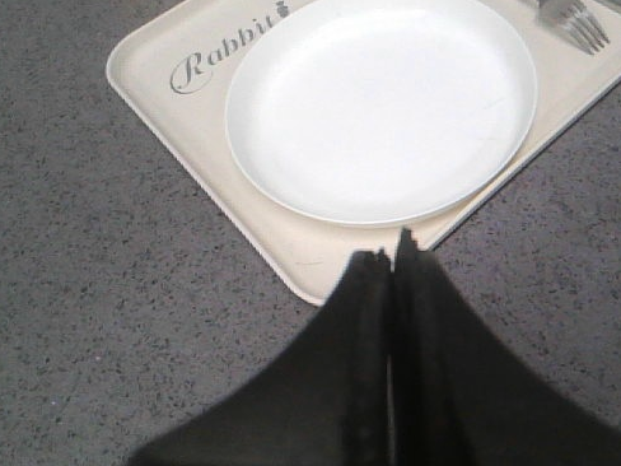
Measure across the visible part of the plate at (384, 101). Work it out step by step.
Physical size ≈ 18.1 cm
Edge pixels: (227, 105), (535, 105)
Size in the image = 535 - 227 = 308 px
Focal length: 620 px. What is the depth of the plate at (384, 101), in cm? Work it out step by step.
Distance from the camera = focal length × physical size / size in the image = 620 × 18.1 / 308 = 36.4 cm
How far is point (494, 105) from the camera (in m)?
0.37
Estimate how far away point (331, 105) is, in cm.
38.4
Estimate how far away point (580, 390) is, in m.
0.28
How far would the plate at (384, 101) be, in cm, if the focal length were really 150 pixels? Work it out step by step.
Distance from the camera = focal length × physical size / size in the image = 150 × 18.1 / 308 = 8.8 cm
